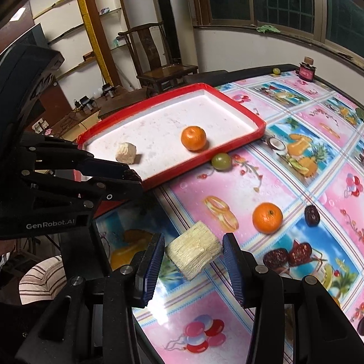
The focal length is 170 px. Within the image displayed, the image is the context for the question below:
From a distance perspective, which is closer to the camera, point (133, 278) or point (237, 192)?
point (133, 278)

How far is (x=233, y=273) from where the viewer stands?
0.081 meters

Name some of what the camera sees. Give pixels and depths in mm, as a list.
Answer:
- bright patterned cloth (328, 174): 194 mm
- pale sugarcane chunk (193, 254): 105 mm
- green fruit (275, 70): 422 mm
- small dark jar (306, 70): 373 mm

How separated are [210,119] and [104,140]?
0.210m

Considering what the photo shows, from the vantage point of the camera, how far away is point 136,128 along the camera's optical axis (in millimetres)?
319

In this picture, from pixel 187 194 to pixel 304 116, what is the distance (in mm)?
305

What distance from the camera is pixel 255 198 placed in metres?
0.198

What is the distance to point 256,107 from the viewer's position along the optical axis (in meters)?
0.312

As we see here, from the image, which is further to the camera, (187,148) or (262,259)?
(187,148)

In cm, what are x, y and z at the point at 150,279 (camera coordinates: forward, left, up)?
(7.8, 1.7, -5.0)

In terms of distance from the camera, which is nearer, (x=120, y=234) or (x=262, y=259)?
(x=262, y=259)

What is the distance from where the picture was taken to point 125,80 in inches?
68.85

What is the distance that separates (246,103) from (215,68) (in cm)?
181.4

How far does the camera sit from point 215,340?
111 mm

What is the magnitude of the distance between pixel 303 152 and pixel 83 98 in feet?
6.185

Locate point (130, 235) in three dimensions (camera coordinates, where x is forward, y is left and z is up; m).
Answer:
(0.194, 0.063, -0.064)

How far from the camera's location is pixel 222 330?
0.383ft

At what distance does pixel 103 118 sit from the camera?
106.9 cm
